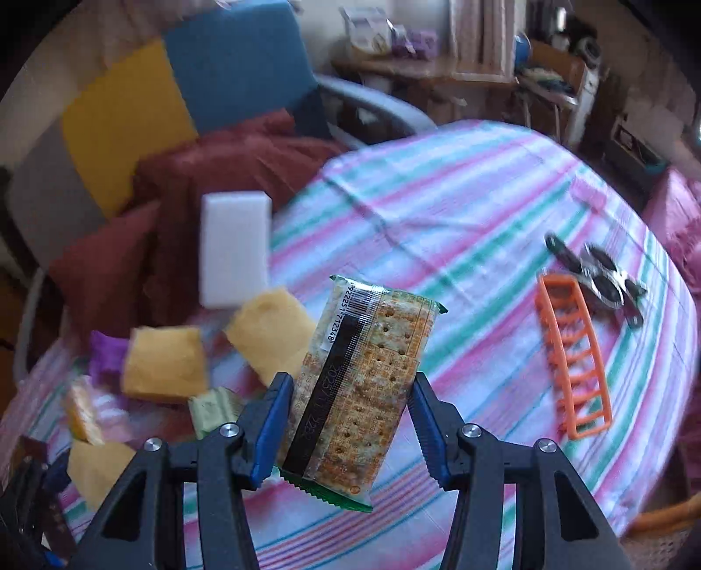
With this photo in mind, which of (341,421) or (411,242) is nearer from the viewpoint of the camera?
(341,421)

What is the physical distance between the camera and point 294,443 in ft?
0.33

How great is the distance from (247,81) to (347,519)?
80.1 centimetres

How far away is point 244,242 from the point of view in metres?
0.20

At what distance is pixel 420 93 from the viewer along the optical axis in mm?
545

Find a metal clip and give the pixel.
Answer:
(600,276)

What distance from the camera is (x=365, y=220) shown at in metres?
0.27

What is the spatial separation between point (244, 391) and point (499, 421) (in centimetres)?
20.3

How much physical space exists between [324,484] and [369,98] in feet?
2.27

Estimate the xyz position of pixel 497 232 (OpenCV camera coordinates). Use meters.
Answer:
(0.162, -0.077, 0.254)

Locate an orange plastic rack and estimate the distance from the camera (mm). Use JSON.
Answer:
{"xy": [574, 355], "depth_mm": 175}

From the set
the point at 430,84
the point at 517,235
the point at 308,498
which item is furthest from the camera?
the point at 430,84

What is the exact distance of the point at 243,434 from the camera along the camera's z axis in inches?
2.83

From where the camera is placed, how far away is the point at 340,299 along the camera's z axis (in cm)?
11.7

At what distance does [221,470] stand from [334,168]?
351 mm

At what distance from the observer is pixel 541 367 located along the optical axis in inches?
7.11

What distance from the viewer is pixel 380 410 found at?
4.03 inches

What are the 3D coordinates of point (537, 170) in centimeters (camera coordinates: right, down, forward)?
(30.3, -21.3, 31.3)

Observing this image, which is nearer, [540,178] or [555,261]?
[555,261]

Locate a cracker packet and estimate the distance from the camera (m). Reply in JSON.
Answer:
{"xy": [368, 390], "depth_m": 0.105}
